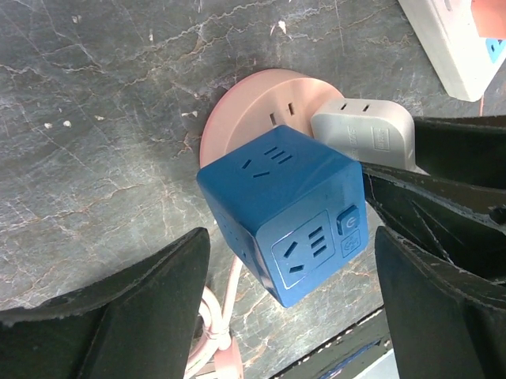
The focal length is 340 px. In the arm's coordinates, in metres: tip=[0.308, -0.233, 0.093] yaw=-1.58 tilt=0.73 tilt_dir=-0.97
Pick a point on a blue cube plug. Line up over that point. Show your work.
Blue cube plug: at (283, 185)
Going straight down, the gripper lands at: (290, 233)
Offset right in the image ≈ -0.001 m
Offset up in the image ≈ 0.022 m
Image right, in the arm's axes = (cos(yaw), sin(yaw)) = (cos(-1.58), sin(-1.58)) = (-0.009, -1.000)
Image up, in the arm's axes = (-sin(yaw), cos(yaw)) = (1.000, -0.009)
Move = offset right × image right + offset up × image up = -0.001 × (-0.009, -1.000) + 0.022 × (1.000, -0.009) = (0.022, 0.001) m
Goal = tip + move = (0.308, -0.233) + (0.022, 0.001) = (0.330, -0.232) m
Length of the move = √(0.022² + 0.001²) = 0.022 m
Lined up before the move (within 0.02 m)? 0.022 ≥ 0.02, so no
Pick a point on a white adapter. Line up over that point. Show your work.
White adapter: at (364, 128)
Going straight down, the gripper lands at: (290, 233)
Offset right in the image ≈ 0.062 m
Offset up in the image ≈ 0.031 m
Image right, in the arm's axes = (cos(yaw), sin(yaw)) = (cos(-1.58), sin(-1.58)) = (-0.009, -1.000)
Image up, in the arm's axes = (-sin(yaw), cos(yaw)) = (1.000, -0.009)
Move = offset right × image right + offset up × image up = 0.062 × (-0.009, -1.000) + 0.031 × (1.000, -0.009) = (0.030, -0.062) m
Goal = tip + move = (0.308, -0.233) + (0.030, -0.062) = (0.338, -0.295) m
Length of the move = √(0.030² + (-0.062)²) = 0.069 m
Lined up before the move (within 0.02 m)? 0.069 ≥ 0.02, so no
